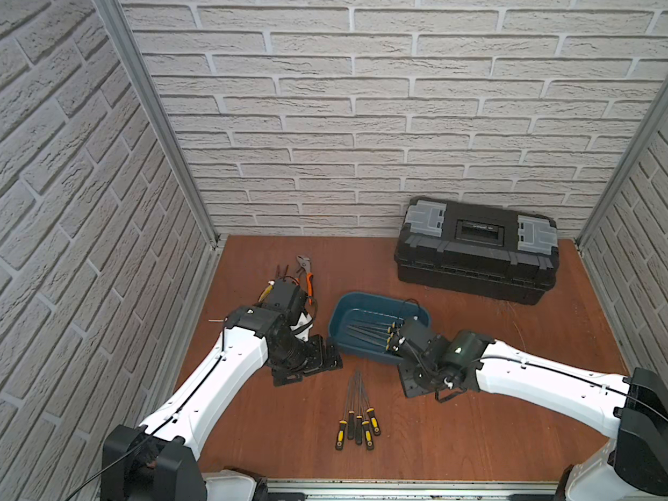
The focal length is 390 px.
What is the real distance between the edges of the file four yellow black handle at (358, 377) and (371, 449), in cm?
16.2
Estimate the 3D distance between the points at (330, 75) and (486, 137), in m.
0.42
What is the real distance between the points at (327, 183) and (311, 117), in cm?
19.8
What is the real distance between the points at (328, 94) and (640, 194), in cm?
83.1
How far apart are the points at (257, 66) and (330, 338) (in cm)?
62.5
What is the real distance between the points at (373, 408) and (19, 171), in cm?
76.2
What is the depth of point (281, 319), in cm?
59.8
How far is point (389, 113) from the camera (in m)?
0.95
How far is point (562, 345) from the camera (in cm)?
101.4
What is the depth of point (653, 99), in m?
0.92
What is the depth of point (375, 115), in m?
0.96
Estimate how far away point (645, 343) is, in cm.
98.7
